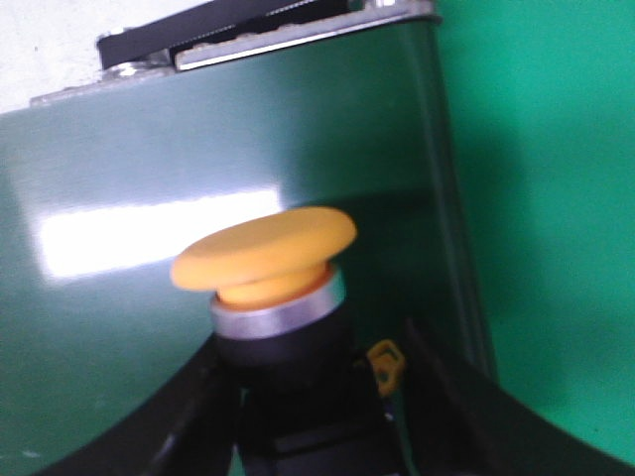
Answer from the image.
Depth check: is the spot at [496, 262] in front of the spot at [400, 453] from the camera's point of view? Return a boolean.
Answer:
false
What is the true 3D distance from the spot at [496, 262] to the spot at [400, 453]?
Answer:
approximately 16.9 centimetres
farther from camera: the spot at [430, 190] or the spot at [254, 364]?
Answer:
the spot at [430, 190]
